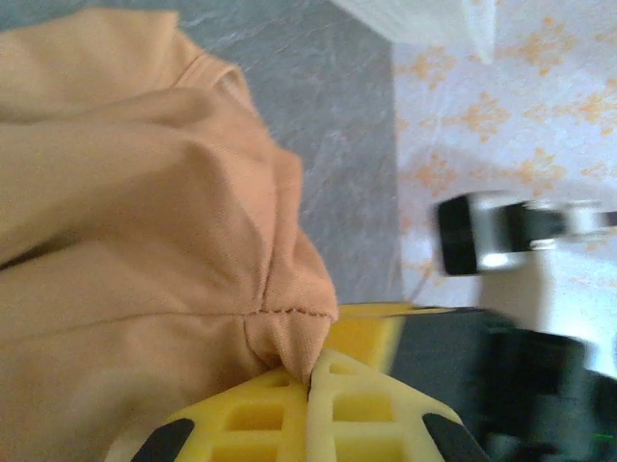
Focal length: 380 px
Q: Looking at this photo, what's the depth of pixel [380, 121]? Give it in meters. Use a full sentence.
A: Along the camera's viewing axis, pixel [380, 121] is 0.409m out.
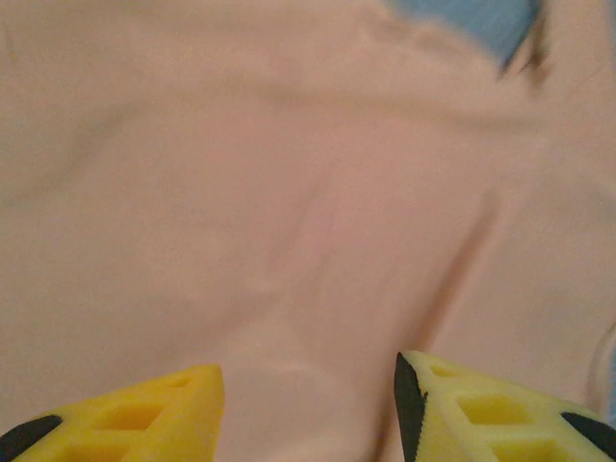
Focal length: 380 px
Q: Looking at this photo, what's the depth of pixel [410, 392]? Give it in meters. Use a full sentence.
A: Along the camera's viewing axis, pixel [410, 392] is 0.076m out.
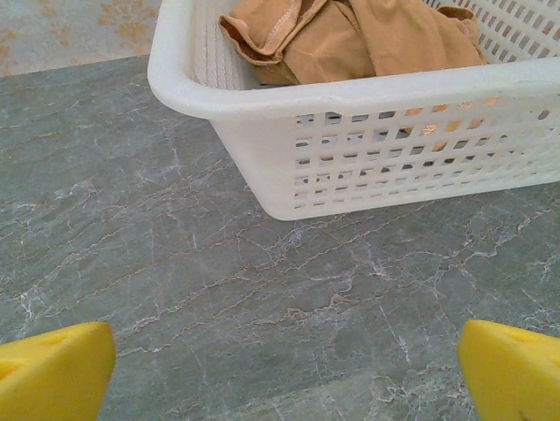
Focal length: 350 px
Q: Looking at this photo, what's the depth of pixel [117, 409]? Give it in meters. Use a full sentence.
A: Along the camera's viewing axis, pixel [117, 409] is 0.147m out.
